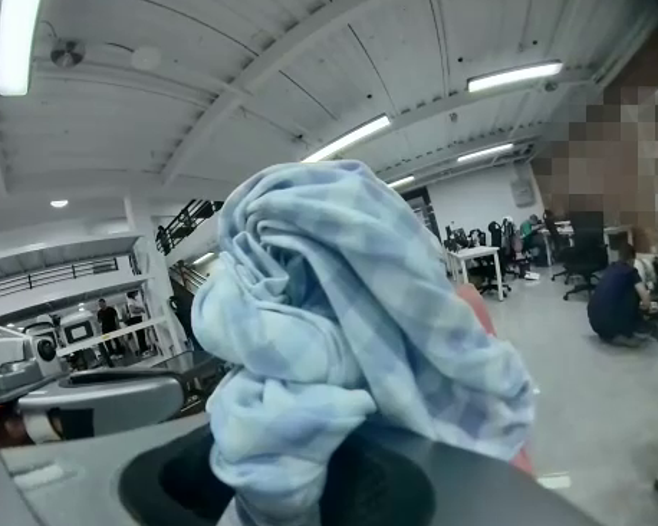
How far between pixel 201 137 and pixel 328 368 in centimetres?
265.7

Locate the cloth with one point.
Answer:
(338, 325)

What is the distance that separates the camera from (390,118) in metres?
2.387

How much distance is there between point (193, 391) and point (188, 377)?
0.619 metres

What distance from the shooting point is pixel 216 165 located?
284.8cm

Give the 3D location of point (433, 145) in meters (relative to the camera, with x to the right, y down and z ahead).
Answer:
(2.125, -2.365, 4.197)

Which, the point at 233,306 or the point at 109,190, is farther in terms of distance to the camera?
the point at 109,190

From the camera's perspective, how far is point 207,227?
4.975 metres

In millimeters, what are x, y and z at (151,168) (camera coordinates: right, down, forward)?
(-2197, -1350, 2206)

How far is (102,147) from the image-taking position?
146.1 cm

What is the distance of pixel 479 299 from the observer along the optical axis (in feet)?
2.054

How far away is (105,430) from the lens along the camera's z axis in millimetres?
58

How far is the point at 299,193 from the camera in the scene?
85mm

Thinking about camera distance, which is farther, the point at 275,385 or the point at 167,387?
the point at 167,387

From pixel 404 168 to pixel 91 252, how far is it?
18.141ft

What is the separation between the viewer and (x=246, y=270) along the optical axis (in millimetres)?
79

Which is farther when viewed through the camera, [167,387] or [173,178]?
[173,178]

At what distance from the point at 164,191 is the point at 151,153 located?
1.878 feet
